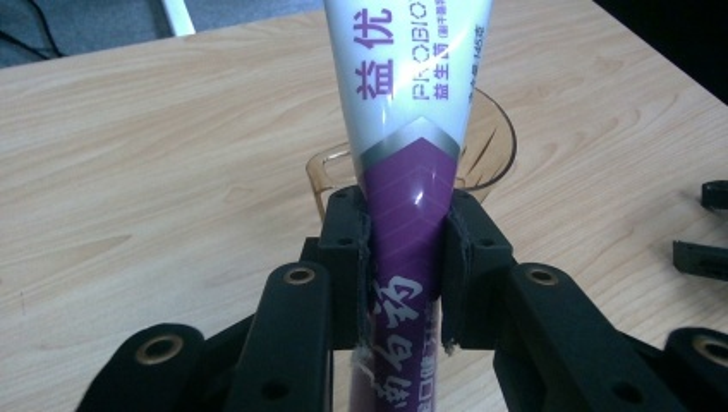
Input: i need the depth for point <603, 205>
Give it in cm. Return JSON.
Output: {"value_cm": 30.2}
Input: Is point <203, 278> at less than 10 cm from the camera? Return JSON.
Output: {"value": false}
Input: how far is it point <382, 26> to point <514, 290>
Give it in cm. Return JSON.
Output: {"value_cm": 5.8}
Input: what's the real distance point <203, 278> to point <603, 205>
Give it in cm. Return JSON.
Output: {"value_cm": 30.9}
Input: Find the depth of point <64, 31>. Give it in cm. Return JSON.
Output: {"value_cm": 117.5}
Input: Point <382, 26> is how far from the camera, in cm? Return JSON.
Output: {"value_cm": 7.5}
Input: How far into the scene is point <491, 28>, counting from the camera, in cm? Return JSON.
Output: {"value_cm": 41.1}
